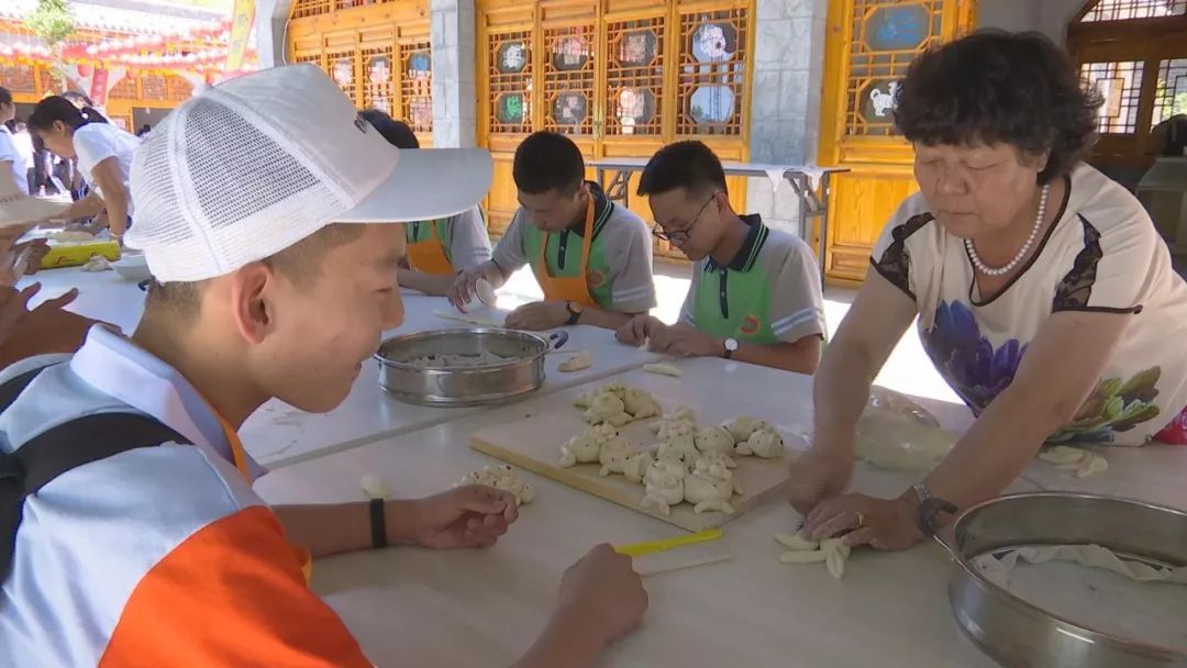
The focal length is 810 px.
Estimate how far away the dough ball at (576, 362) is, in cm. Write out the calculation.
Edges: (557, 367), (592, 359)
True size ≈ 9.1 cm
Apparent size = √((592 − 557)² + (367 − 359)²) = 36 px
Depth = focal length × true size ÷ apparent size = 810 × 9.1 ÷ 36 = 204.8 cm
